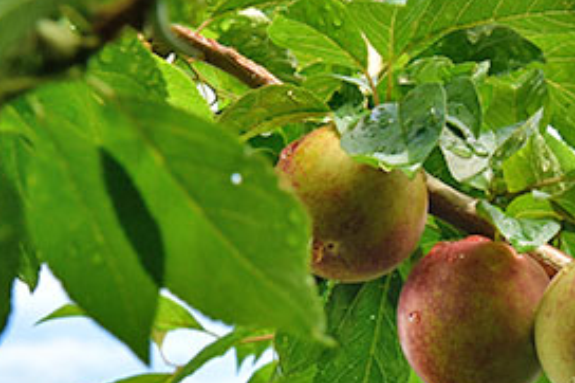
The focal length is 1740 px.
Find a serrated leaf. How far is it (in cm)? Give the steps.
Location: (89, 227)
Endpoints: (32, 117), (149, 358)
Apparent size = √((149 - 32)² + (358 - 117)²) = 268 px
Physical size ≈ 5.4 cm
Distance = focal length · physical size / apparent size = 1740 · 5.4 / 268 = 35.1 cm
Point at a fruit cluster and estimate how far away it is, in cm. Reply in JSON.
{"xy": [495, 297], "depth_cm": 54.9}
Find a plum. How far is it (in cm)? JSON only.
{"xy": [472, 320], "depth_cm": 54.5}
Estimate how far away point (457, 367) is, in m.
0.55
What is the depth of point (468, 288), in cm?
54.6
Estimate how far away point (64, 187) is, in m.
0.35
